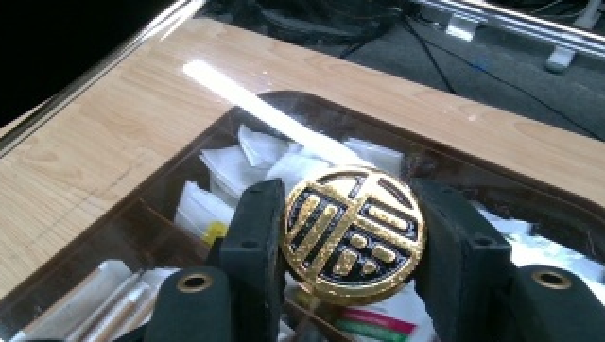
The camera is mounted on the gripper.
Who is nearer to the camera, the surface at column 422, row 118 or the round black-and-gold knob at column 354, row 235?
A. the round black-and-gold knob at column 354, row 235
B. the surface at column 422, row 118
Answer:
A
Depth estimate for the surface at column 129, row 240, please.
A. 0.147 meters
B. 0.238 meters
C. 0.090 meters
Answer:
B
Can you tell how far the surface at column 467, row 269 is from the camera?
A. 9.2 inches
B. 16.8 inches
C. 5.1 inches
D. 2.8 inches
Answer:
D
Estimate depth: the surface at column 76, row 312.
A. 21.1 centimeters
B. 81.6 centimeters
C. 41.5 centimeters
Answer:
A
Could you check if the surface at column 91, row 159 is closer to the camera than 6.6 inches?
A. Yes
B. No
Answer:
B
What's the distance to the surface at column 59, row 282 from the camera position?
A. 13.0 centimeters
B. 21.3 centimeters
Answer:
B
